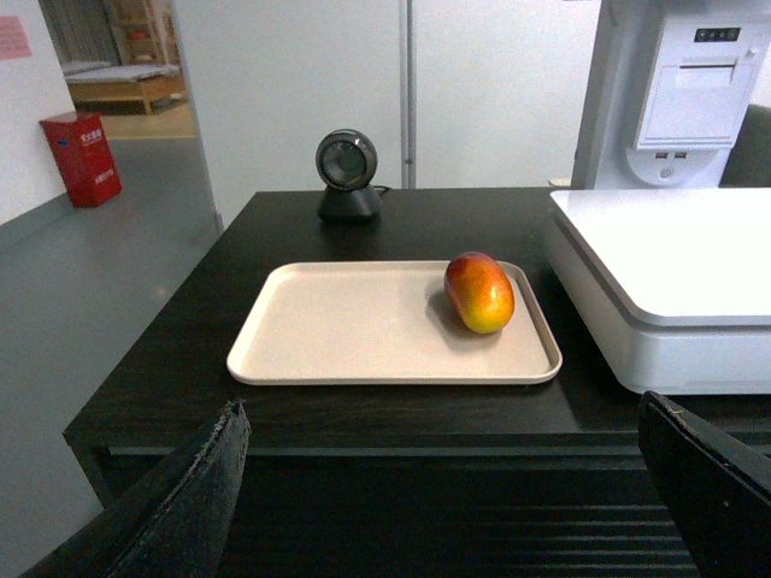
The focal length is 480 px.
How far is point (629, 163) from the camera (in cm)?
62.3
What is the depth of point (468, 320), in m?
0.454
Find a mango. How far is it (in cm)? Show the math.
Pixel: (477, 288)
Endpoints: (454, 309), (505, 275)
Apparent size = √((505 − 454)² + (309 − 275)²) = 61 px
Physical size ≈ 6.0 cm
Depth = focal length × physical size / apparent size = 480 × 6.0 / 61 = 47.2 cm
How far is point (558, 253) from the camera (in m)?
0.532
